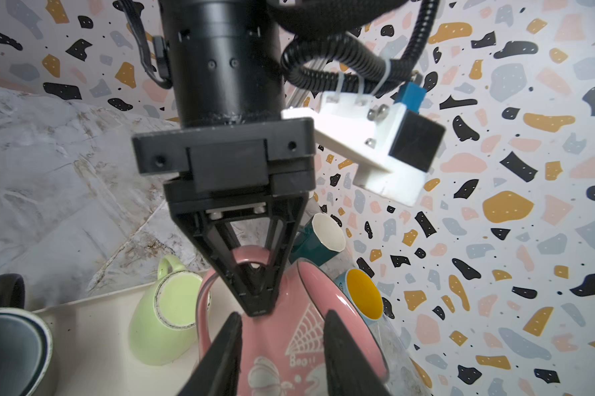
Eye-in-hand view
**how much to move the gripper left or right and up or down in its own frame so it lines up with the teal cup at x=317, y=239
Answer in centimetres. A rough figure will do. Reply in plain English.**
It's 7 centimeters to the right and 17 centimeters down.

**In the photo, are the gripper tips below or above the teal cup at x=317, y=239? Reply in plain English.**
In the photo, the gripper tips are below the teal cup at x=317, y=239.

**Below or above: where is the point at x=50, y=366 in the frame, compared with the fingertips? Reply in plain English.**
The point at x=50, y=366 appears below the fingertips in the frame.

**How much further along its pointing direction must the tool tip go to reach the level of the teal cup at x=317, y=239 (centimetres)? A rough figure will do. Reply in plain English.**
The teal cup at x=317, y=239 is 27 centimeters ahead.

